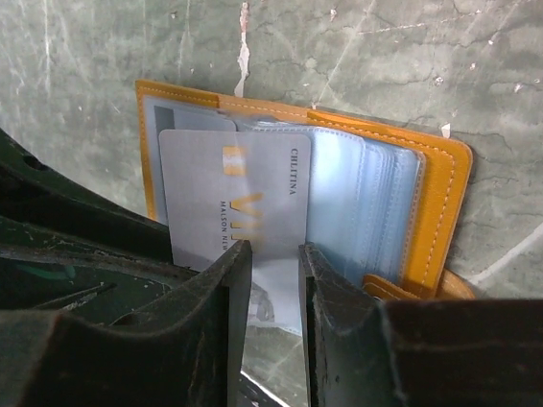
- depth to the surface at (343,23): 119 millimetres
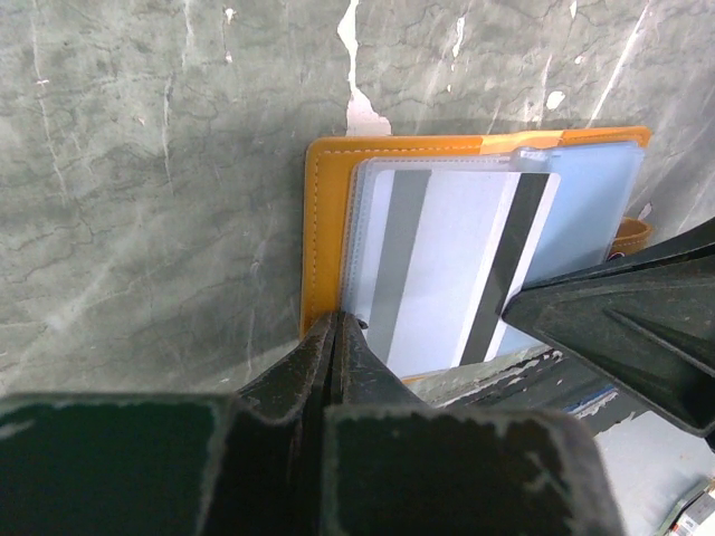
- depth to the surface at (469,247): 154 millimetres
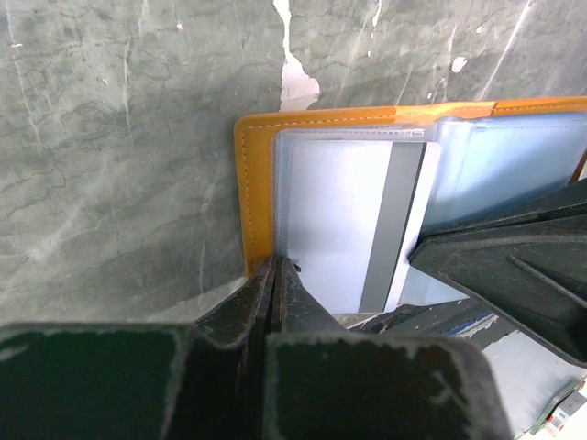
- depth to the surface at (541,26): 169 millimetres
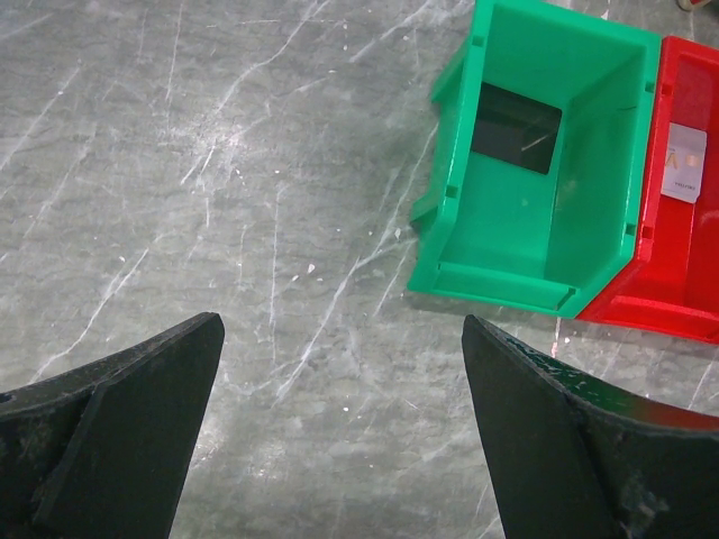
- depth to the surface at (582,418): 71 millimetres
